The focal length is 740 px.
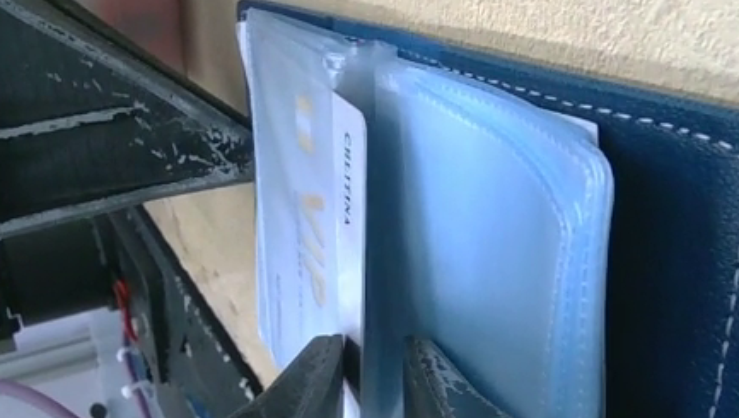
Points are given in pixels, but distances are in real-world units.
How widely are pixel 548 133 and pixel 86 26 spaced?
5.38 inches

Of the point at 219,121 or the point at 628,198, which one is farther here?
the point at 219,121

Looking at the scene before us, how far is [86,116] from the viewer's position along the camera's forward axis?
0.186m

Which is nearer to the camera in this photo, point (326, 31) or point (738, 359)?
point (738, 359)

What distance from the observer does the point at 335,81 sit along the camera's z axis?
0.140 m

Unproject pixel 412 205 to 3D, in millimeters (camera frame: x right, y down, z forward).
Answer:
(7, -1, 130)

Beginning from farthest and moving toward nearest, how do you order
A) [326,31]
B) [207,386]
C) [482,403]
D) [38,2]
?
1. [207,386]
2. [38,2]
3. [326,31]
4. [482,403]

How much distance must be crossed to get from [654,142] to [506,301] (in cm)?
3.5

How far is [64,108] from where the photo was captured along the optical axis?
18.6 centimetres

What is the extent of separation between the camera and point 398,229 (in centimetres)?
13.4

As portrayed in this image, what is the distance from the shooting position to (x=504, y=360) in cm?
11.3

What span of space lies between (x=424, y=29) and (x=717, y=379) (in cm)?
7.5

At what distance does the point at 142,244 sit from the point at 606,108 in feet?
1.148

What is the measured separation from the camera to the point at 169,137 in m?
0.193

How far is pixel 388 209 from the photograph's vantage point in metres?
0.135

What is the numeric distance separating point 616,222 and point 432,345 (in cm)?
4.7

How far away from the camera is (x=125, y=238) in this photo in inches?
16.38

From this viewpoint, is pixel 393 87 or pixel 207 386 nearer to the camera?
pixel 393 87

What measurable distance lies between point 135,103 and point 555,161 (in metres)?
0.127

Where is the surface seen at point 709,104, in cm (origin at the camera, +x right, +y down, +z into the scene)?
(3.8, -1.1, 8.1)

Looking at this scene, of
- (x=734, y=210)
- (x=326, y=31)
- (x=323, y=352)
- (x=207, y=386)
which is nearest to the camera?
(x=734, y=210)

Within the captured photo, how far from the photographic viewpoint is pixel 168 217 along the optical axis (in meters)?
0.353

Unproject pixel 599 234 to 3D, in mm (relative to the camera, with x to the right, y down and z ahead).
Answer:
(29, 3, 92)
